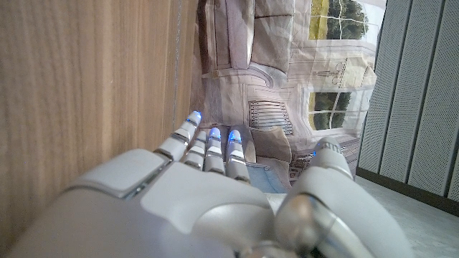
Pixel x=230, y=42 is 14 cm above the tabletop.
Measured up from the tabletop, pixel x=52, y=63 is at 0 cm.
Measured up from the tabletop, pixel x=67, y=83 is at 0 cm.
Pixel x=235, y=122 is 19 cm above the tabletop.
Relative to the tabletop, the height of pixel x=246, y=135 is 24 cm.
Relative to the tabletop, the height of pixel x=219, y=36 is 10 cm.
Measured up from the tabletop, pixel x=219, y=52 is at 10 cm.
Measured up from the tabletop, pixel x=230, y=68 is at 15 cm.
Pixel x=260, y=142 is 31 cm above the tabletop.
